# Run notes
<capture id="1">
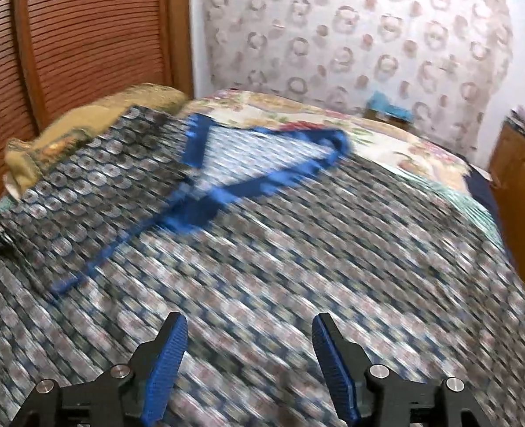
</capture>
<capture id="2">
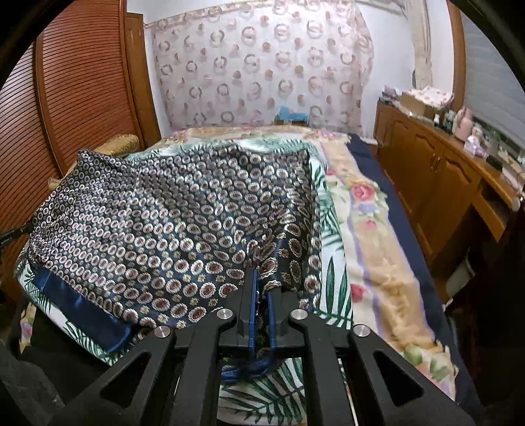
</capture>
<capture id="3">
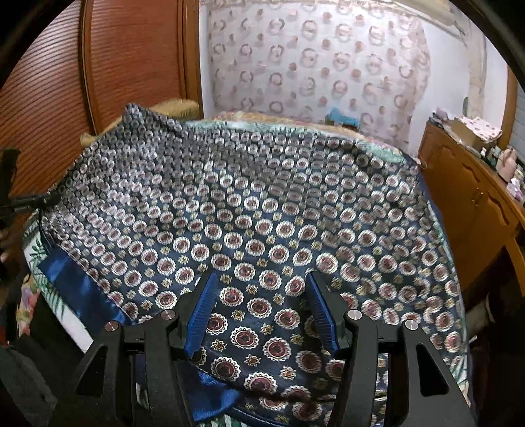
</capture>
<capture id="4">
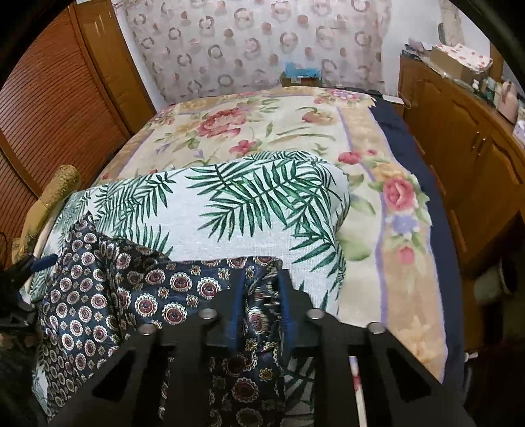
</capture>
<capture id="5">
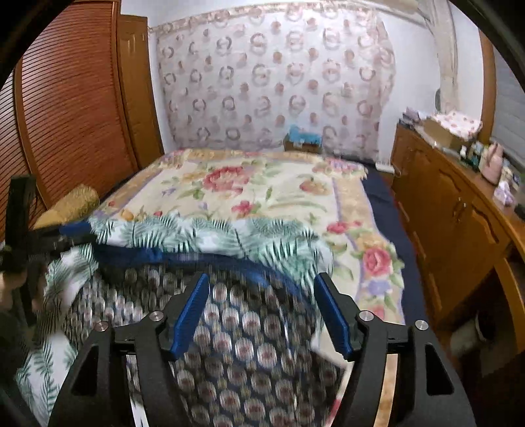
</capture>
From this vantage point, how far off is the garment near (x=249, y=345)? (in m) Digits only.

0.174

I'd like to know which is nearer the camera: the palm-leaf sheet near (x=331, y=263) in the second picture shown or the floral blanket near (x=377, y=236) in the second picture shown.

palm-leaf sheet

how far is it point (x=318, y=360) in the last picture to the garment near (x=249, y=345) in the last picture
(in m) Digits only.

0.069

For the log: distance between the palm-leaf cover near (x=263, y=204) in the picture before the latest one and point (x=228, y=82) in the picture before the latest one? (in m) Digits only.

1.900

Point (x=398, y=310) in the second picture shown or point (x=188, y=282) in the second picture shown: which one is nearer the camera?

point (x=188, y=282) in the second picture shown

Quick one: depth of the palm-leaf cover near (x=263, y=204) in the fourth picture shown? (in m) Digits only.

0.174

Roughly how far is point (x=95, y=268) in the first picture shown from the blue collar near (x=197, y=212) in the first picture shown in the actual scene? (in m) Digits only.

0.093

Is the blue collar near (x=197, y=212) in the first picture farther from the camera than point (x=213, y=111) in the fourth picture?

No.

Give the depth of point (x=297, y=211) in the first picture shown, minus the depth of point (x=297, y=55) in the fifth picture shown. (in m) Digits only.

-1.072

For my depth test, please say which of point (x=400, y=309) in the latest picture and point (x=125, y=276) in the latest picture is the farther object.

point (x=400, y=309) in the latest picture

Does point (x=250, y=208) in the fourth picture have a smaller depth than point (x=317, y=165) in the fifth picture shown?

Yes.

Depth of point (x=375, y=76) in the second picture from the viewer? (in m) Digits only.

1.405

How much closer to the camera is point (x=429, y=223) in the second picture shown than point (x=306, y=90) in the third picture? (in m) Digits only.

0.691

